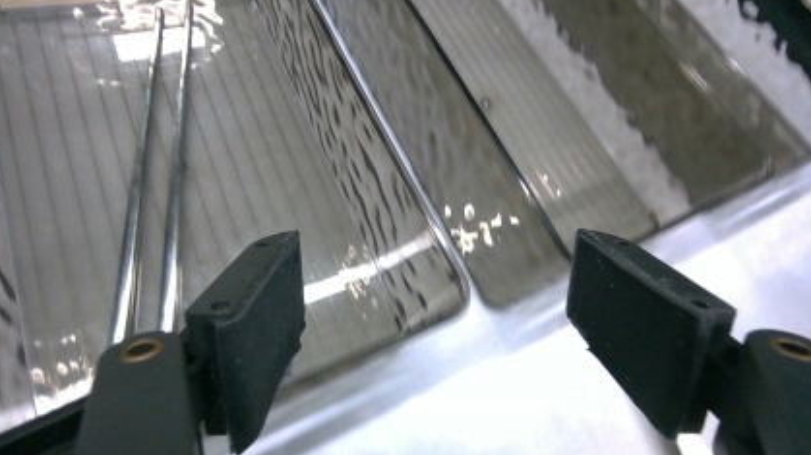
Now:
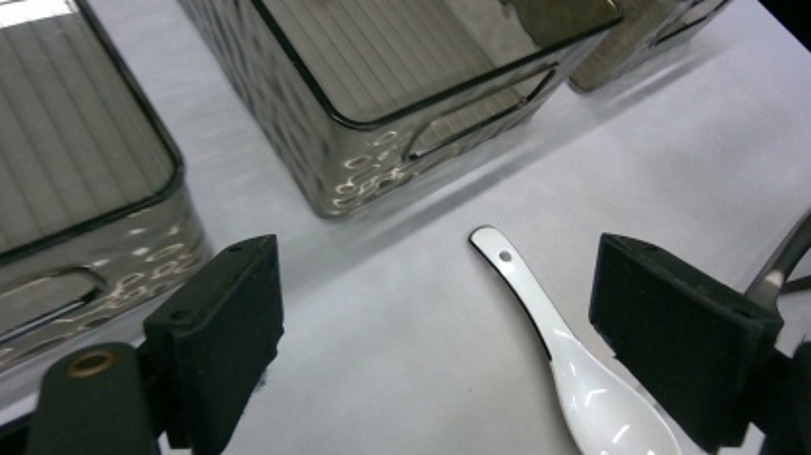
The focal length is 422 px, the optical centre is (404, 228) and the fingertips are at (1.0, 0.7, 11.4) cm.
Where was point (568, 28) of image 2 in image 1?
[720, 179]
